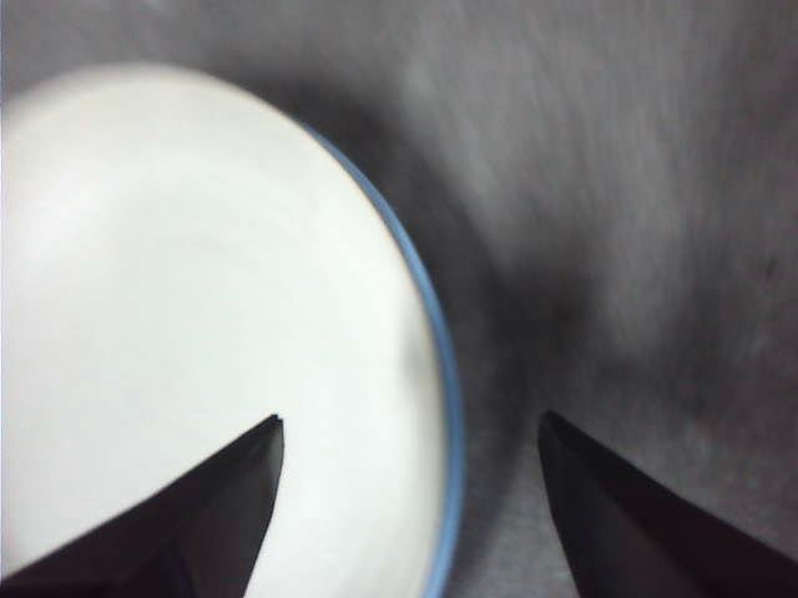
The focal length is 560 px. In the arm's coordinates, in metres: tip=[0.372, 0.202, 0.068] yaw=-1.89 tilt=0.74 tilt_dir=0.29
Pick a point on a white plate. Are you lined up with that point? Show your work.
White plate: at (188, 324)
Spot straight below the gripper: (439, 431)
Offset right in the image ~ -0.096 m
Offset up in the image ~ 0.033 m
Image right, in the arm's axes = (cos(yaw), sin(yaw)) = (cos(-1.89), sin(-1.89)) = (-0.314, -0.949)
Image up, in the arm's axes = (-sin(yaw), cos(yaw)) = (0.949, -0.314)
Move = offset right * image right + offset up * image up = -0.096 * (-0.314, -0.949) + 0.033 * (0.949, -0.314) = (0.061, 0.081) m
New position = tip + move = (0.372, 0.202) + (0.061, 0.081) = (0.433, 0.283) m
Length of the move = sqrt(0.061**2 + 0.081**2) = 0.101 m
Lined up (within 0.02 m)? 0.101 >= 0.02, so no
